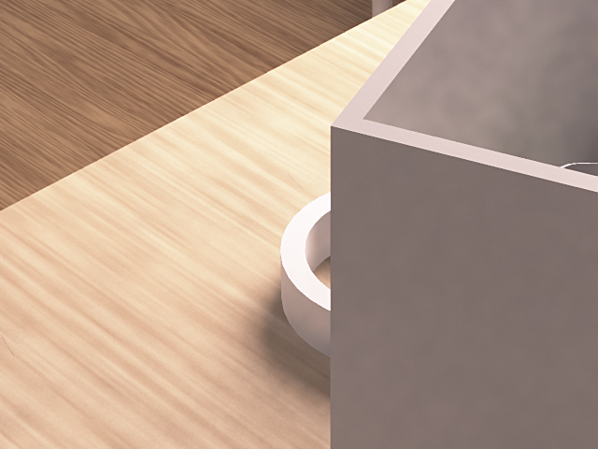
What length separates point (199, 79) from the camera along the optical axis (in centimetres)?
252.7

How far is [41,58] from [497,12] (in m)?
2.14

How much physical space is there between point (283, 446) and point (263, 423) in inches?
0.58

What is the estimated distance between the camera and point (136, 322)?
2.265 ft

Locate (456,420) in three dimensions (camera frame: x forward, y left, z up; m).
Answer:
(0.446, -0.041, -0.051)

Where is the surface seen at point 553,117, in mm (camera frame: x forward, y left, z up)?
(598, -90, 38)

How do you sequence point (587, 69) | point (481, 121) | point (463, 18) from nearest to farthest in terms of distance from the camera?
1. point (463, 18)
2. point (481, 121)
3. point (587, 69)

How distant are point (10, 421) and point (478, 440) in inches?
9.98

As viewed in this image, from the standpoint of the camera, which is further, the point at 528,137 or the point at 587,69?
the point at 587,69

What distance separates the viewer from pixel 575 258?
0.40 meters

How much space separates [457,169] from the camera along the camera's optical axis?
1.309 ft

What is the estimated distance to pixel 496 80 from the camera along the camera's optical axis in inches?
20.29

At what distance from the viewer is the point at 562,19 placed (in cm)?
57.3

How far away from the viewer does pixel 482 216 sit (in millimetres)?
404

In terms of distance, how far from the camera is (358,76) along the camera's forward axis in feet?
2.75

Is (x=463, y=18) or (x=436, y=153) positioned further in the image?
(x=463, y=18)

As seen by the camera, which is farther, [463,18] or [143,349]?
[143,349]

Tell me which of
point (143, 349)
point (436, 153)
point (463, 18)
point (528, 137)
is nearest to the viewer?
point (436, 153)

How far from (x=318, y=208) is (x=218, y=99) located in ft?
0.43

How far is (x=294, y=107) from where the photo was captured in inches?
32.12

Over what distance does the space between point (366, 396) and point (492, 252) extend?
0.221ft

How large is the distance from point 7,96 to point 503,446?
6.962 feet

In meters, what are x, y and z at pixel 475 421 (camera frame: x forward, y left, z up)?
(0.443, -0.046, -0.051)
